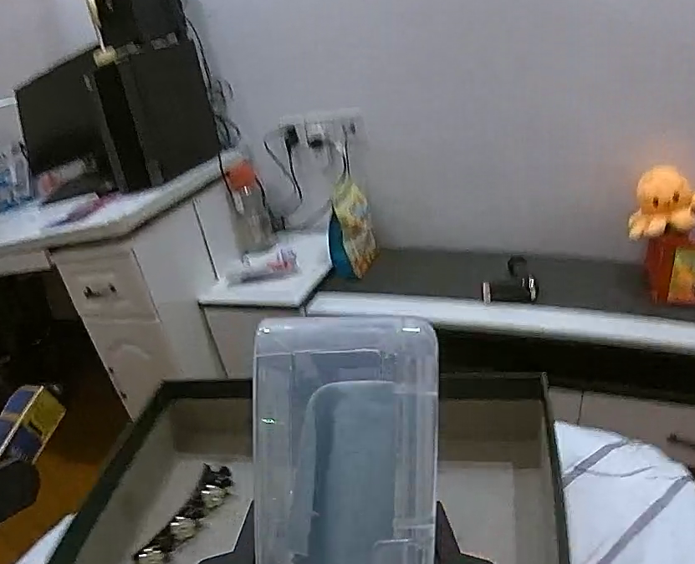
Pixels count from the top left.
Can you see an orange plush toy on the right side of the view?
Yes, there is an orange plush toy on the right, sitting on top of a red object.

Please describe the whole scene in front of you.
I'm in a room with a white desk on the left holding a dark monitor, and a long, low unit with a dark top along the wall. A clear plastic container is close in front of me, above an open, dark-rimmed box with a decorative strip inside it. There is also an orange plush toy on the right and white fabric with grey stripes near the box.

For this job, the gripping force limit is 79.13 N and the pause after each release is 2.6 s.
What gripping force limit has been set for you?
79.13 N

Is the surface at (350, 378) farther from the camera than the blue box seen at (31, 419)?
No

